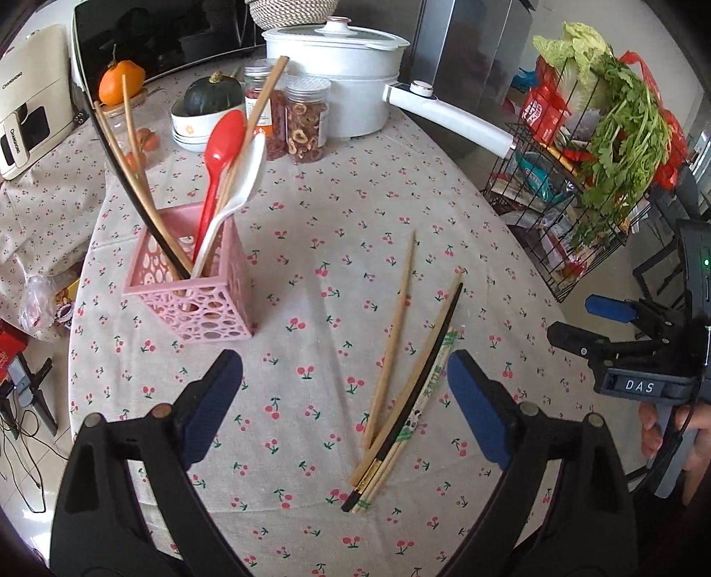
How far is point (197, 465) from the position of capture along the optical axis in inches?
6.29

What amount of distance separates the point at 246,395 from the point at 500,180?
1.917 feet

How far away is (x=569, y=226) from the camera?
35.0 cm

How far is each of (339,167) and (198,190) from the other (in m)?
0.200

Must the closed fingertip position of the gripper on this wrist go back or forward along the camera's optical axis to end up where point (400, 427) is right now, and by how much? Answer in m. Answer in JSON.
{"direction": "forward", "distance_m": 0.064}

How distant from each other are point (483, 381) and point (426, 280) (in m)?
0.204

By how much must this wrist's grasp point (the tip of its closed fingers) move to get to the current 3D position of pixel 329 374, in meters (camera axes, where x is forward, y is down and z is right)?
(0.088, 0.045, -0.011)

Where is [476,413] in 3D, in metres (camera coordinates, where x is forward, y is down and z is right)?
(0.079, 0.047, 0.046)

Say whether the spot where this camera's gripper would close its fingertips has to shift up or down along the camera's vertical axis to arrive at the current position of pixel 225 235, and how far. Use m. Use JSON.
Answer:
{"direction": "up", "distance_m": 0.063}

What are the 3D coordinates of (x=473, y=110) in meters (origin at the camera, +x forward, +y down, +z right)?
(0.757, -0.602, 0.465)

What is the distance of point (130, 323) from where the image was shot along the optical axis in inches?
8.49

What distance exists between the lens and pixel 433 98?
32.6 centimetres

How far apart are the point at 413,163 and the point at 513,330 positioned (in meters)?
0.291

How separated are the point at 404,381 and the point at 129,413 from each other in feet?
0.843

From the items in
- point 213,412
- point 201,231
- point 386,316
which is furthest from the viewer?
point 386,316

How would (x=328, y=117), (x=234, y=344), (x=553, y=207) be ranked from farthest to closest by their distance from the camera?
(x=553, y=207), (x=328, y=117), (x=234, y=344)

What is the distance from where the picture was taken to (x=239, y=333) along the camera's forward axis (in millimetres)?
216

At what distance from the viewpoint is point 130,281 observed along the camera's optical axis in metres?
0.137

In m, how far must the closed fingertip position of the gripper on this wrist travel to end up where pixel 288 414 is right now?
0.108

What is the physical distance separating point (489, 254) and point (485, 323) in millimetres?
99

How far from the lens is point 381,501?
16.0cm

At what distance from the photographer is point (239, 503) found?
0.148m

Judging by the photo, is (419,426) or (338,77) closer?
(419,426)

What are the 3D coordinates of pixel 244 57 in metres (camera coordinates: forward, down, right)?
(0.455, -0.528, -0.236)

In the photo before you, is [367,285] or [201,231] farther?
[367,285]

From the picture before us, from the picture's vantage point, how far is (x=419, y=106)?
1.092 ft

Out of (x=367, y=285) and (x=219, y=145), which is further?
(x=367, y=285)
